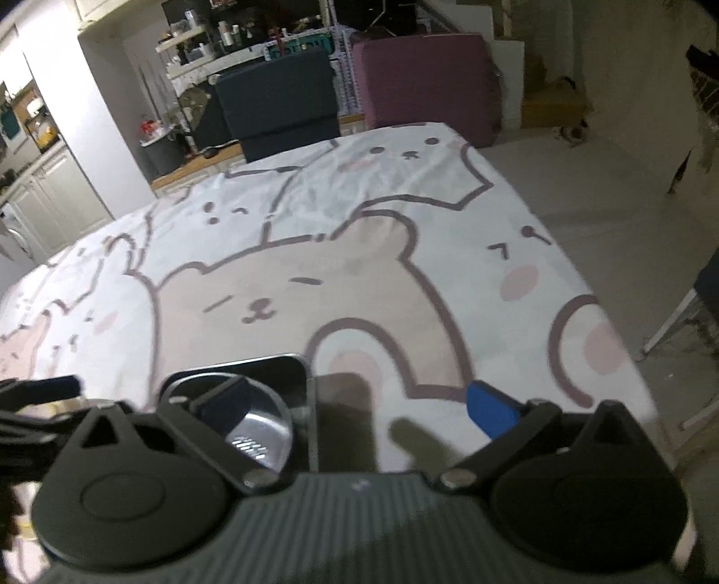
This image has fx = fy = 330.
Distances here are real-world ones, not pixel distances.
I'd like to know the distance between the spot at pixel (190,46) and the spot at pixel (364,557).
It's about 2.245 metres.
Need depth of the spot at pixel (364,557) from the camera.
It's 0.038 metres away.
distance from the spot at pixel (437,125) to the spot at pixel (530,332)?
Roughly 0.413 metres.
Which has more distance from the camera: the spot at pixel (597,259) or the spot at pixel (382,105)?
The spot at pixel (382,105) is further.
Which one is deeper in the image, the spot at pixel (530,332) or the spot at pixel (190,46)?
My answer is the spot at pixel (190,46).
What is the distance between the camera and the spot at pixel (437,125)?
About 0.499 metres from the camera.
